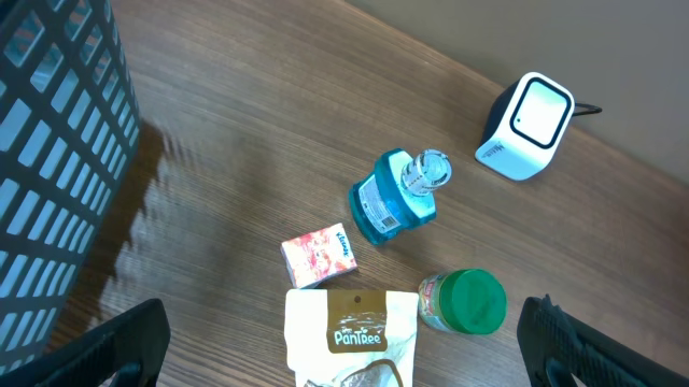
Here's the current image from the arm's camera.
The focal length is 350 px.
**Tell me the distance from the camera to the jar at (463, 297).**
I'd say 13.8 inches.

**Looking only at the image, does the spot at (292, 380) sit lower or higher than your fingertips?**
In the image, the spot at (292, 380) appears lower than the fingertips.

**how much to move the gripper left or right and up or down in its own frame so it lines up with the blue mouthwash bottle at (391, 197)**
You'd move 1.7 inches right and 2.9 inches down.

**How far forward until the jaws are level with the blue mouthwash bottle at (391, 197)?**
It's 8.6 inches.

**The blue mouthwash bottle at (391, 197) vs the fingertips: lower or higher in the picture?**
The blue mouthwash bottle at (391, 197) is higher in the picture.

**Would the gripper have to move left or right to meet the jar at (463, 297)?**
The jar at (463, 297)? right.

